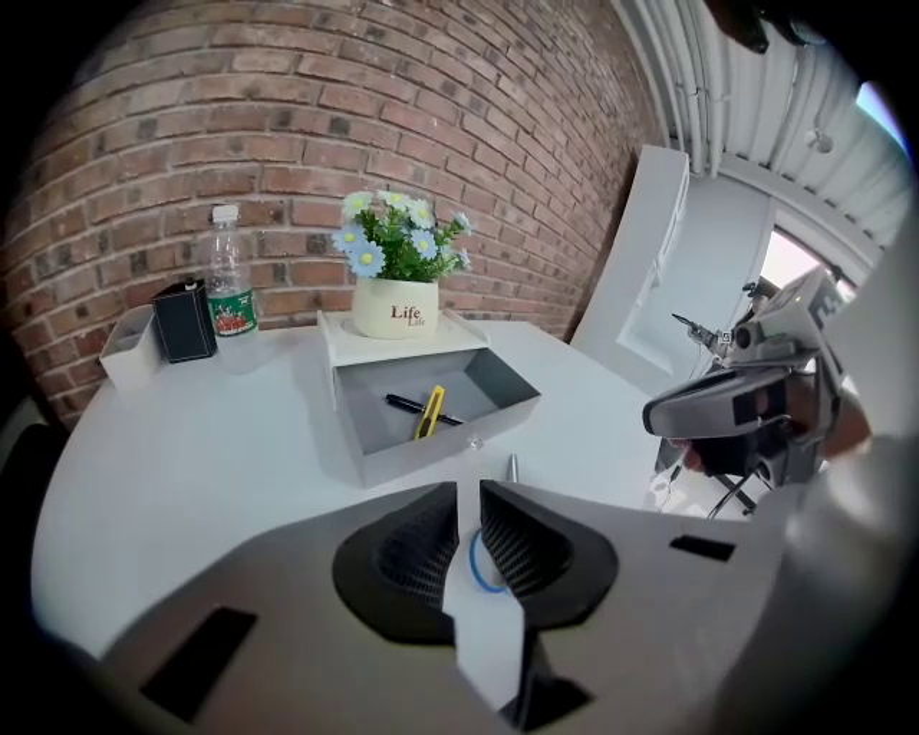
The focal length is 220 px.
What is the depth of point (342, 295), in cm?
43.2
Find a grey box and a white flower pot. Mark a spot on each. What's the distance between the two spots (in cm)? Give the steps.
Grey box: pixel (483, 391), depth: about 35.0 cm
White flower pot: pixel (388, 310), depth: about 25.8 cm
Gap across the image: about 16.6 cm
Depth gap = 35.0 - 25.8 = 9.2 cm
Straight-line distance = sqrt(gap across the image^2 + depth gap^2) = sqrt(16.6^2 + 9.2^2) = 19.0 cm
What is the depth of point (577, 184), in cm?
65.4
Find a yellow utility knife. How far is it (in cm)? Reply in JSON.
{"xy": [428, 419], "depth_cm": 25.2}
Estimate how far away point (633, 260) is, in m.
0.90
